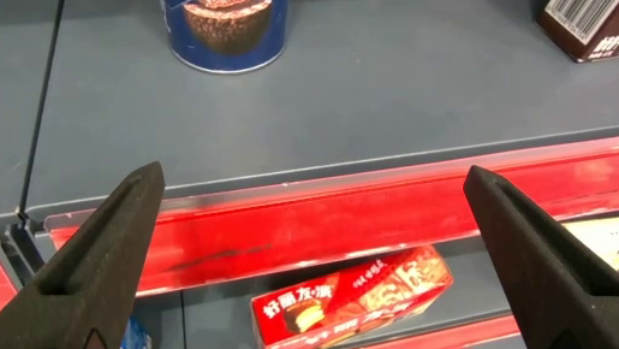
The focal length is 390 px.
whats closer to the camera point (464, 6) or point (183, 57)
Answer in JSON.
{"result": "point (183, 57)"}
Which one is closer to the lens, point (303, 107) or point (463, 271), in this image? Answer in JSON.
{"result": "point (303, 107)"}
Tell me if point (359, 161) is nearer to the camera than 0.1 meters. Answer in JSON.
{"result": false}
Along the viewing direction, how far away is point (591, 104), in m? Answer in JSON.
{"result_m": 0.212}
